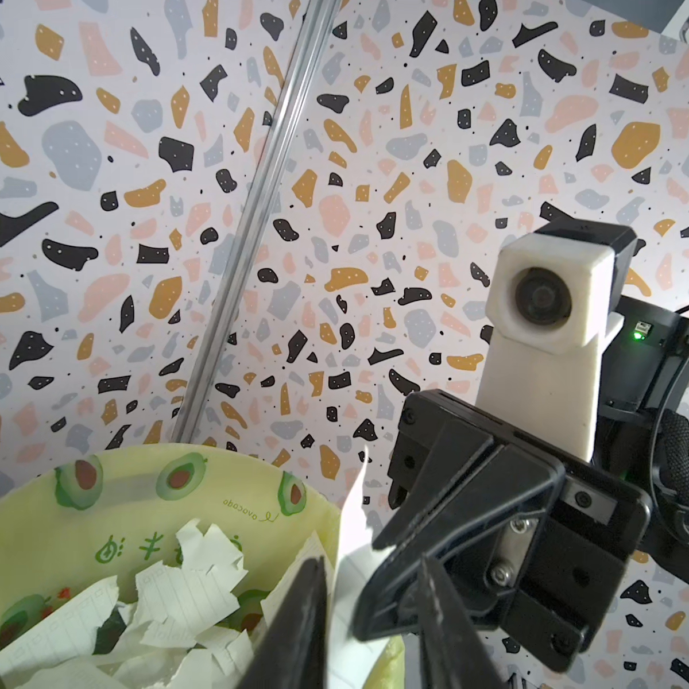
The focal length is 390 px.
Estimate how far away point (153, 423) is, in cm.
67.6
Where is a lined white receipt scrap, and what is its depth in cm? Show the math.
Location: (61, 637)
Edges: (50, 615), (78, 656)
Apparent size = √((78 − 50)² + (656 − 615)²) = 50 px
Real size ≈ 3.6 cm
Depth = focal length × real size ÷ apparent size = 390 × 3.6 ÷ 50 = 28.1 cm
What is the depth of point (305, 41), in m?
0.585
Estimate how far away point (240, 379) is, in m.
0.711
